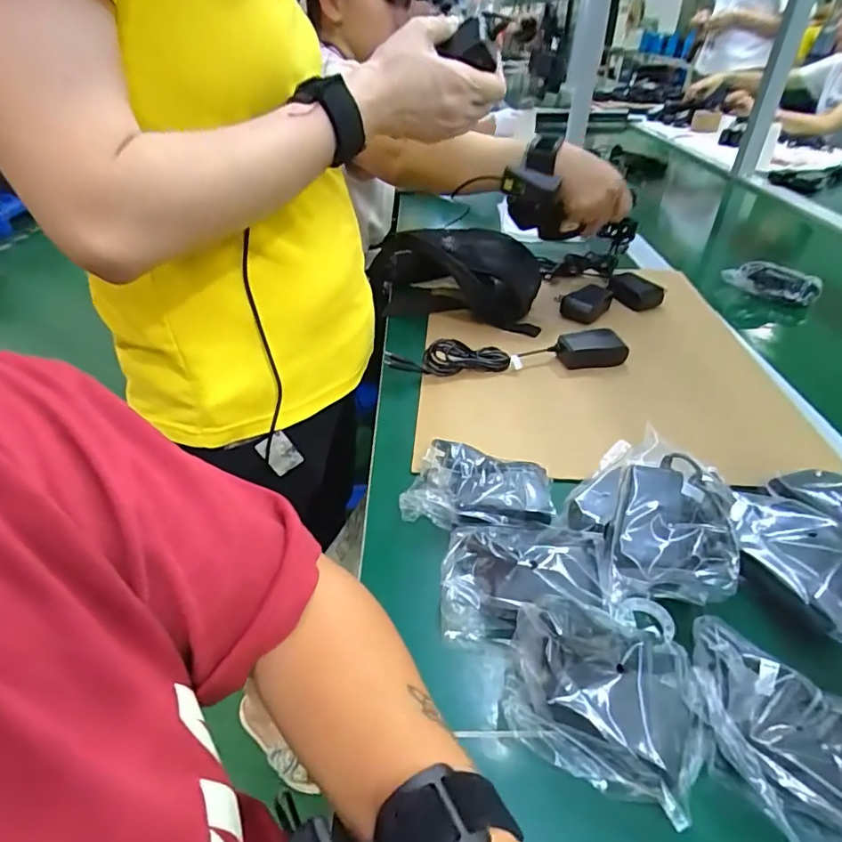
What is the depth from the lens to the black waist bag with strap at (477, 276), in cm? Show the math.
Edges: (370, 265), (540, 288)
True span across the line of sight ≈ 24.4 cm
Apparent span = √((540 - 370)² + (288 - 265)²) = 172 px
Focal length ≈ 520 px
Distance from the camera = focal length × true span / apparent span = 520 × 24.4 / 172 = 73.8 cm
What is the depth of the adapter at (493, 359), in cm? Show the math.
Edges: (385, 362), (627, 347)
True span across the line of sight ≈ 27.2 cm
Apparent span = √((627 - 385)² + (362 - 347)²) = 242 px
Distance from the camera = focal length × true span / apparent span = 520 × 27.2 / 242 = 58.4 cm
